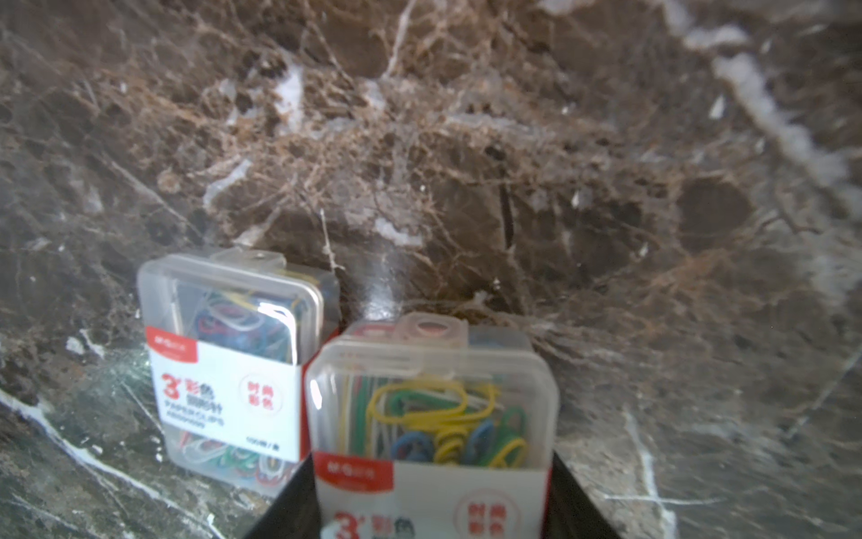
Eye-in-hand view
> How far from the tips of my gripper is the storage box at column 444, row 444? Report lengths in millimeters. Roughly is fine.
40
